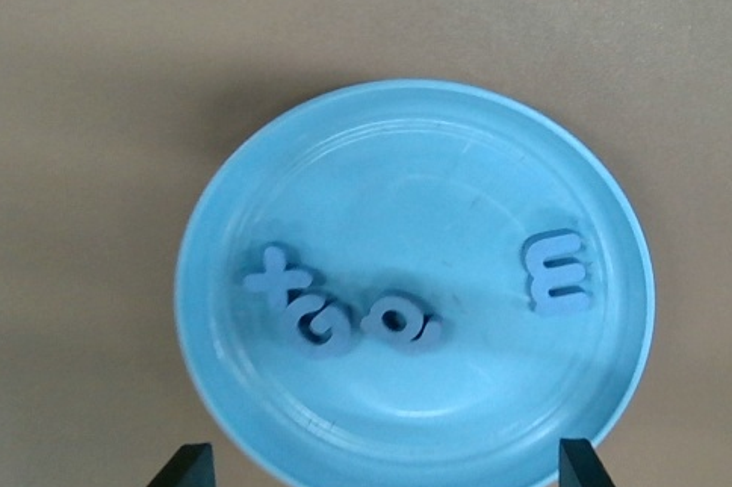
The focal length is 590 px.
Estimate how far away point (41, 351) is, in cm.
27.8
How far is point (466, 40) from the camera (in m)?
0.23
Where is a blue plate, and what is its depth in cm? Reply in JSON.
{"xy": [413, 191], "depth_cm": 24.5}
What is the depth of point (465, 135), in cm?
23.3
